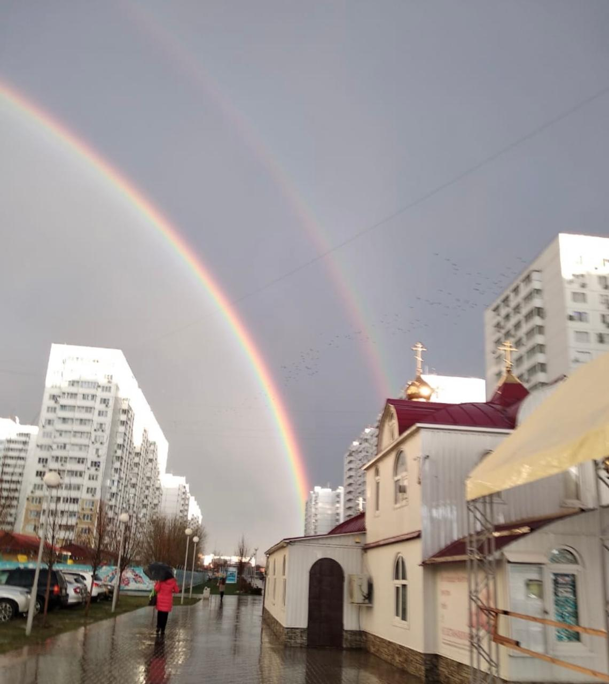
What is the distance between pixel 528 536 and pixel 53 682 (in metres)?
9.12

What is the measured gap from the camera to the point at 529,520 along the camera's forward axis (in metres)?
13.5

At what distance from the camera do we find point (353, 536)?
21.5 m

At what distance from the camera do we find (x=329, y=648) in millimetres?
19781

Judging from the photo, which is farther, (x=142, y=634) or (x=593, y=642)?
(x=142, y=634)

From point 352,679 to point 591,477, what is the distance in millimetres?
7429

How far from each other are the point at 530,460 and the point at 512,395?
13960 millimetres

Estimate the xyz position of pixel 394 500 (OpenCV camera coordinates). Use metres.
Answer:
(2.63, 4.65, 19.00)

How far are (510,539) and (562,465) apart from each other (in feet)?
15.5

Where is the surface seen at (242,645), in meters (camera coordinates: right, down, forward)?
(-1.88, 9.27, 19.84)

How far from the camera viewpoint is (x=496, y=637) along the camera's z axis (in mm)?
10125

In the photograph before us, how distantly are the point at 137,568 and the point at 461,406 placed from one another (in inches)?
1520

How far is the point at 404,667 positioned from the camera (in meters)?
16.1

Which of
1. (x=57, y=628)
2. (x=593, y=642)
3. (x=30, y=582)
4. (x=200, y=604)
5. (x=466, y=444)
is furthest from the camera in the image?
(x=200, y=604)

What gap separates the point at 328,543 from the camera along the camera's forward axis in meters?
21.3

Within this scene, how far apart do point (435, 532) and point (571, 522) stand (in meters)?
4.46

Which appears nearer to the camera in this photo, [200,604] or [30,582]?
[30,582]

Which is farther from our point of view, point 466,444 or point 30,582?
point 30,582

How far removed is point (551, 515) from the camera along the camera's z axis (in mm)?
13727

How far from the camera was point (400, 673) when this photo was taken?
15.4 meters

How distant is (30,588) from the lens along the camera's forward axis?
80.5 ft

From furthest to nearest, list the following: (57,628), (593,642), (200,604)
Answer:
(200,604) → (57,628) → (593,642)

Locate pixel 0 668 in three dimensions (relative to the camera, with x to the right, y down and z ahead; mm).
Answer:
(-6031, 6487, 12906)
